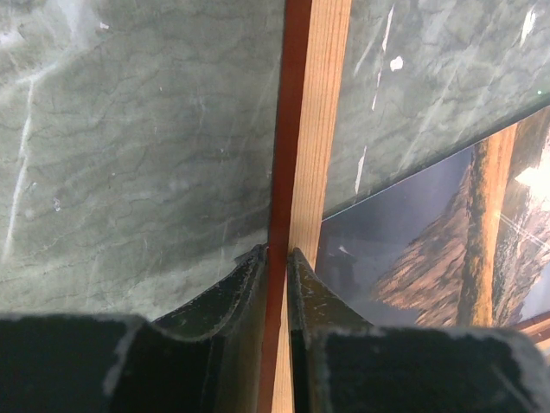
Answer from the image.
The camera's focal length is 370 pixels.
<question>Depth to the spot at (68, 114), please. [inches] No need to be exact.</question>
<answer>5 inches.</answer>
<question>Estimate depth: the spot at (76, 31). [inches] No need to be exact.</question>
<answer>4 inches.</answer>
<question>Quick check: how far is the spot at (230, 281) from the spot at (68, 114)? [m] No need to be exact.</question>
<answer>0.07 meters.</answer>
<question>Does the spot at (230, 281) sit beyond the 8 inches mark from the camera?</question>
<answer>No.</answer>
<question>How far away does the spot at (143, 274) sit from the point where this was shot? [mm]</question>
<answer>150 millimeters.</answer>
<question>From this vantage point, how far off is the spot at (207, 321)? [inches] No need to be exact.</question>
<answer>3 inches.</answer>
